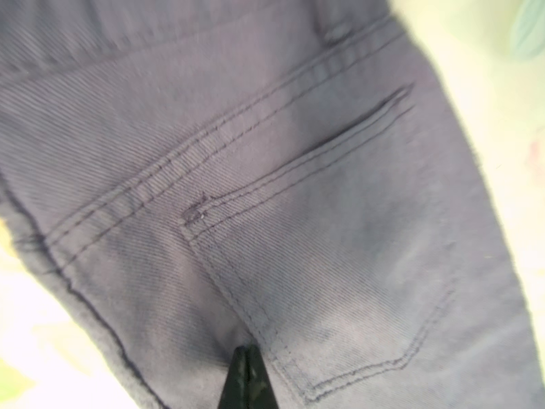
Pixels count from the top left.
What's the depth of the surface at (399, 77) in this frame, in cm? 12.9
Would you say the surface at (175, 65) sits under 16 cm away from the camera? yes
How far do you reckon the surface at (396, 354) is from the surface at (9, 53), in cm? 20.3
